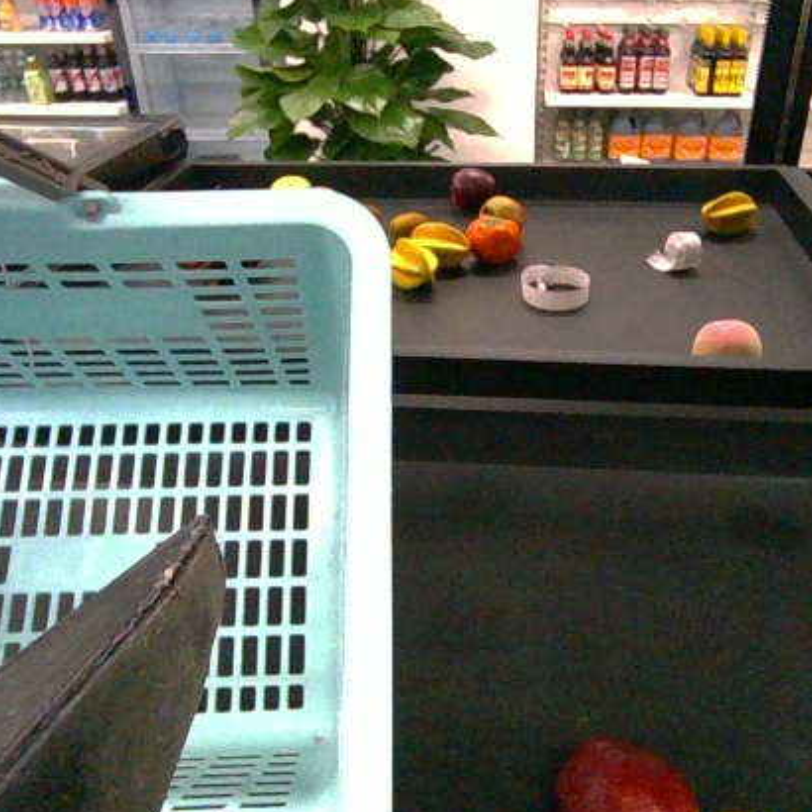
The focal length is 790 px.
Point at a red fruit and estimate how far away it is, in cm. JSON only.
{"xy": [626, 785], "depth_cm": 47.0}
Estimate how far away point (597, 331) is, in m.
1.066
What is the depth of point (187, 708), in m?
0.088
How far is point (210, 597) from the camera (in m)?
0.094
